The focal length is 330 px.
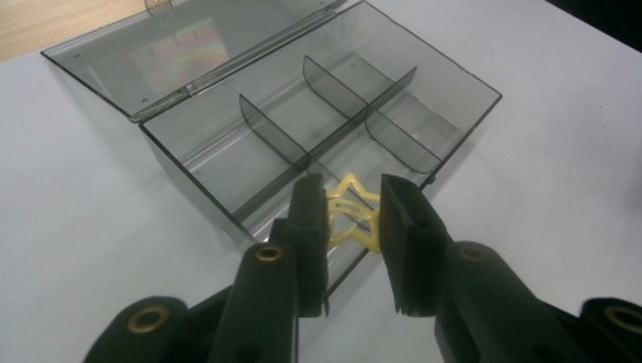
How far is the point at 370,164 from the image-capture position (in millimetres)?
222

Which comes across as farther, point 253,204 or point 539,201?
point 539,201

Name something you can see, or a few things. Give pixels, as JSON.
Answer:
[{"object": "smoky clear plastic box", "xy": [486, 99]}]

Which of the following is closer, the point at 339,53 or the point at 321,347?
the point at 321,347

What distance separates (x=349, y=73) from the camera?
0.26 meters

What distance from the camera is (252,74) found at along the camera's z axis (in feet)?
0.67

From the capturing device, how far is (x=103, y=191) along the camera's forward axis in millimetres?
184

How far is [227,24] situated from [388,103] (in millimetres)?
145

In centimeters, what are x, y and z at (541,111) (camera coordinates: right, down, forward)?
(18.8, -6.0, 27.9)

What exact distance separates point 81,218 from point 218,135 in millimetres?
88

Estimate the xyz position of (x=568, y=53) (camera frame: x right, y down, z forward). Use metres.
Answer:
(0.249, -0.129, 0.328)

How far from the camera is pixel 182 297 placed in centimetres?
16.5

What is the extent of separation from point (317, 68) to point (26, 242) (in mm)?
193

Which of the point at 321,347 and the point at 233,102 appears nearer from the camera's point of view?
the point at 321,347

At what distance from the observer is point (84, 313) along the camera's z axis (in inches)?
6.09

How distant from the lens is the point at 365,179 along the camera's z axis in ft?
0.71

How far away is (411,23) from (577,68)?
170 mm

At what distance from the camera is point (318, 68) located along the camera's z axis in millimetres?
227
